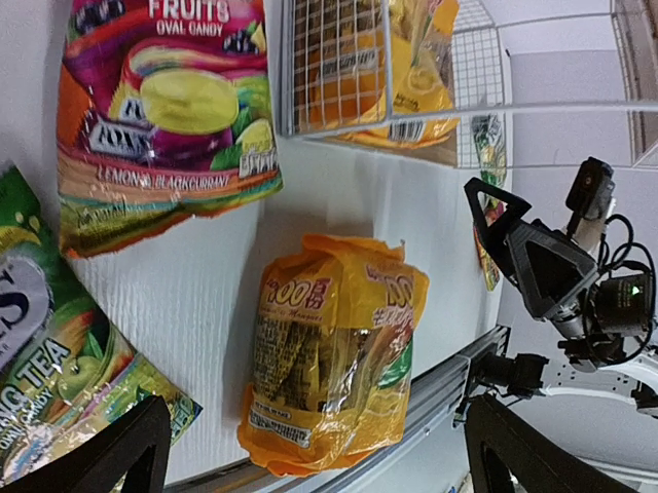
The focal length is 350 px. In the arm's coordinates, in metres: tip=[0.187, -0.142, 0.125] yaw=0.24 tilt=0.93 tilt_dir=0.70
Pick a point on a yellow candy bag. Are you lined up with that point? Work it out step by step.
Yellow candy bag: pixel (341, 307)
Where the gripper would land if lowered vertically: (147, 327)
Offset right in the picture ≈ 0.082 m
Offset up in the picture ≈ 0.009 m
Picture right, in the arm's axes = (cos(yaw), sin(yaw)) = (cos(0.24), sin(0.24)) = (0.971, 0.238)
Picture up, in the arm's axes = (-sin(yaw), cos(yaw)) = (-0.238, 0.971)
Move = offset right * picture right + offset up * picture up = 0.082 * (0.971, 0.238) + 0.009 * (-0.238, 0.971) = (0.077, 0.028) m
Target = tip + move = (0.187, -0.142) + (0.077, 0.028) = (0.264, -0.114) m
Length of the move = sqrt(0.077^2 + 0.028^2) = 0.082 m
Lined up (within 0.02 m)? 0.082 >= 0.02, so no
